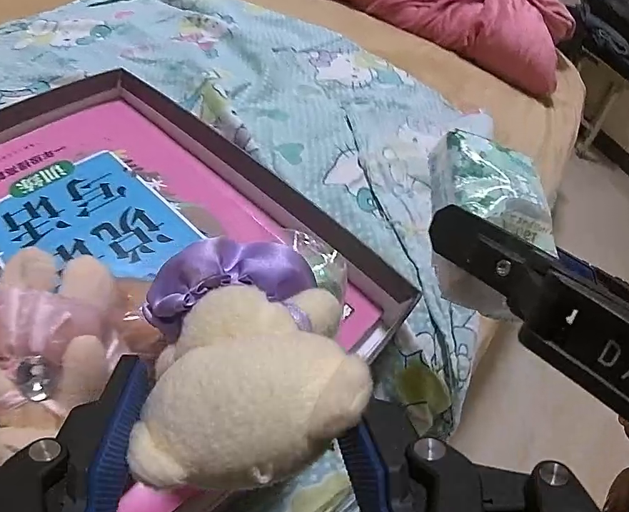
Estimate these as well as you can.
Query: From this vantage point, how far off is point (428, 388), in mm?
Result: 247 mm.
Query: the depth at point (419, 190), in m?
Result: 0.353 m.
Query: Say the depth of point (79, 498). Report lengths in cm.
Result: 6.1 cm.
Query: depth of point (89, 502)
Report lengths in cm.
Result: 6.2 cm.
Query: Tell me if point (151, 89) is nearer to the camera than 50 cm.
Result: Yep.
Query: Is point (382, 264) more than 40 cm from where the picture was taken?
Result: Nope.
